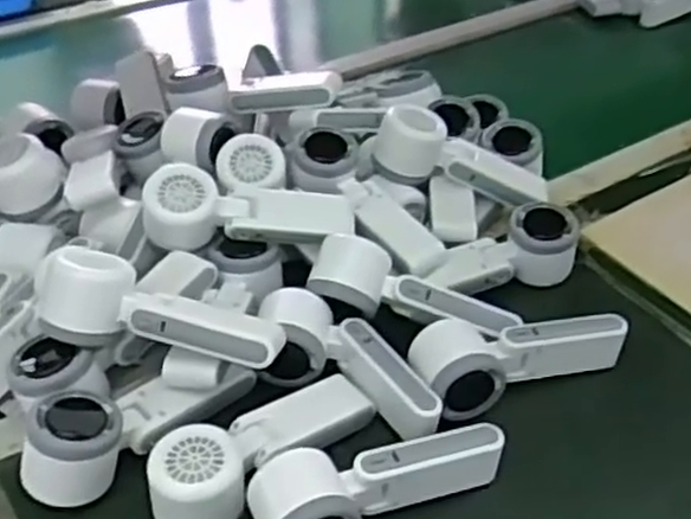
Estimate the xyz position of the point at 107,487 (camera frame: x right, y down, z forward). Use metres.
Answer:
(-0.155, 0.148, 0.570)

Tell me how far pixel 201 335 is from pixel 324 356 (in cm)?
10.1

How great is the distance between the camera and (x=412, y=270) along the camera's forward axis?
0.70m

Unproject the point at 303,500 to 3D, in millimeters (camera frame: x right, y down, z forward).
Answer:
(-25, 142, 516)

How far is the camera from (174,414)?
1.941 ft

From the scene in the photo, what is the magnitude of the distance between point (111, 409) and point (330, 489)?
15.3 cm

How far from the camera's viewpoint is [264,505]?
52.3 centimetres

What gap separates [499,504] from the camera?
1.870ft

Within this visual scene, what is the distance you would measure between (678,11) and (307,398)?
832 mm

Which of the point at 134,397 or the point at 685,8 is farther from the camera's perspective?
the point at 685,8

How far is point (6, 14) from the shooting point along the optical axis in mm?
1163

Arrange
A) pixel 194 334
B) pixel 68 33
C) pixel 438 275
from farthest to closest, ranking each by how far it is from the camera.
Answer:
pixel 68 33, pixel 438 275, pixel 194 334

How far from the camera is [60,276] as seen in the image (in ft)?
1.94

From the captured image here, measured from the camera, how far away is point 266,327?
0.60 metres

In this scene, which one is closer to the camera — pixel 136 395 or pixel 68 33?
pixel 136 395

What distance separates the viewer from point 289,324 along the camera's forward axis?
2.100ft

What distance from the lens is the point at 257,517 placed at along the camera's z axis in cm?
53.0

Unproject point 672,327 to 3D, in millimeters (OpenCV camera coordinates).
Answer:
(261, 54, 683)

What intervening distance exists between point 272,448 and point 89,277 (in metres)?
0.17

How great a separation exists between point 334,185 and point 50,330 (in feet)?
0.87

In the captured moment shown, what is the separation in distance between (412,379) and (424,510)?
0.09 metres

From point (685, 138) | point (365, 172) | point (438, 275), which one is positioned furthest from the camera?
point (685, 138)

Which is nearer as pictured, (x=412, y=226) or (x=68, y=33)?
(x=412, y=226)
